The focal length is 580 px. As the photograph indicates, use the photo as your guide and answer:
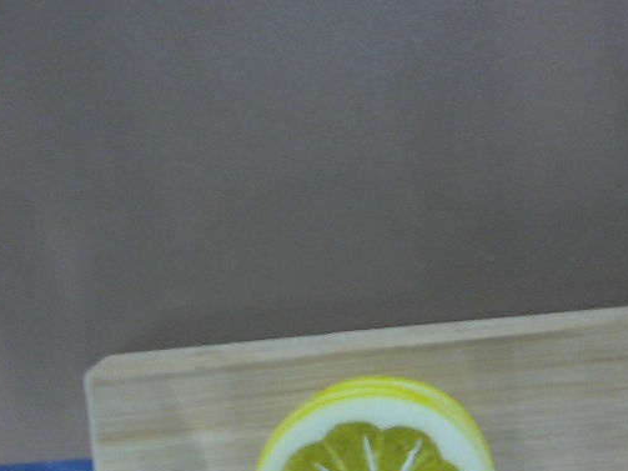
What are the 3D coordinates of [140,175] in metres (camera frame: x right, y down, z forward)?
(-0.051, -0.018, 0.169)

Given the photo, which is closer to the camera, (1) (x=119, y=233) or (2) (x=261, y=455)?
(2) (x=261, y=455)

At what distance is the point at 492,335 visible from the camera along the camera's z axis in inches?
6.00

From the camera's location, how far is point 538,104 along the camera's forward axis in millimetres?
167

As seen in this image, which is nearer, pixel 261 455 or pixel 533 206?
pixel 261 455

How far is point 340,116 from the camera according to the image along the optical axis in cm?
16.8

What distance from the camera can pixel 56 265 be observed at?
0.562ft

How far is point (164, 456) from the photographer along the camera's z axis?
0.518ft

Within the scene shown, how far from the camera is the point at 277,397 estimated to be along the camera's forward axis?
0.507ft

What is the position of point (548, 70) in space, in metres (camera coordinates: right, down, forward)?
(0.069, -0.048, 0.166)

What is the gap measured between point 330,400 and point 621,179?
10.7 cm

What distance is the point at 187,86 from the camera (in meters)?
0.168

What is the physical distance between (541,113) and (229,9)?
0.314ft

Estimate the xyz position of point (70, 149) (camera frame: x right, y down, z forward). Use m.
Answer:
(-0.071, -0.025, 0.169)

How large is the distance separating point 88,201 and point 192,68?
0.050 m

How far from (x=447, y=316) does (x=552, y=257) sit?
36 mm

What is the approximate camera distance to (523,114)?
0.167 metres

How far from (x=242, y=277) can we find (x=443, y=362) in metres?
0.062

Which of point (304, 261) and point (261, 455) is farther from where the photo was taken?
point (304, 261)

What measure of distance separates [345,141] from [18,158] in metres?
0.096

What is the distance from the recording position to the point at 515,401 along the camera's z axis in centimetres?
15.3
